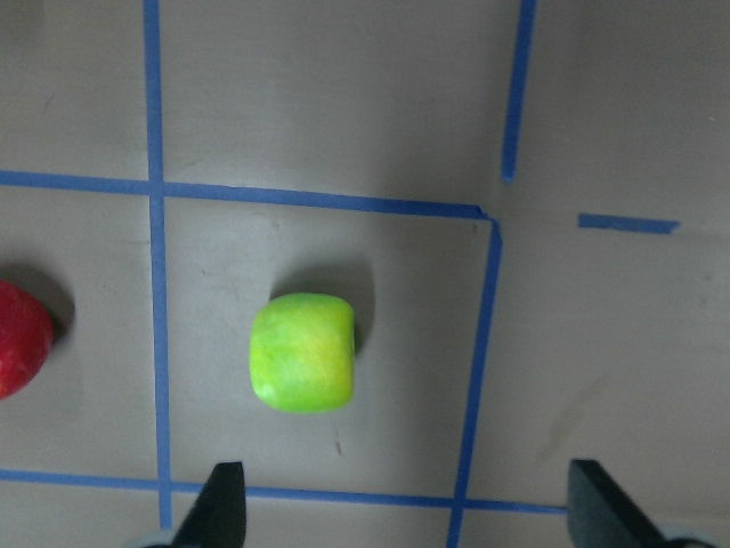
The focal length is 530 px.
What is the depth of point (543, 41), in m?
0.342
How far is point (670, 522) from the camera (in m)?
0.445
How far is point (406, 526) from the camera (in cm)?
44.4
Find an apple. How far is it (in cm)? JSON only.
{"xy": [302, 331], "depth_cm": 32.6}
